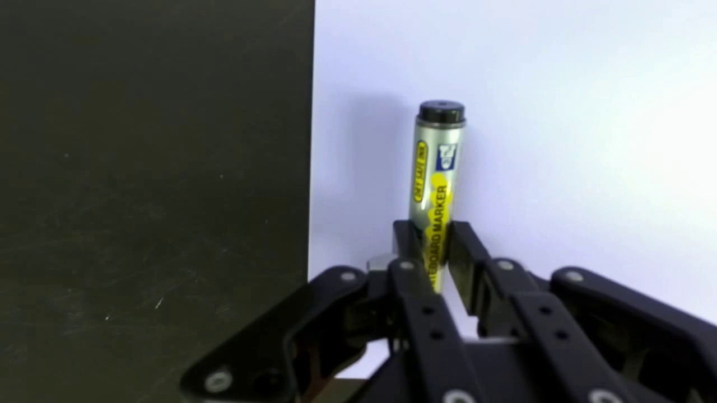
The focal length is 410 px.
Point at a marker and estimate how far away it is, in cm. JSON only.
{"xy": [441, 113], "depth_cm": 14.7}
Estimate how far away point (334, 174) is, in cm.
18.7
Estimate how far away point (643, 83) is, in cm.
17.5
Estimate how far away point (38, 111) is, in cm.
17.0
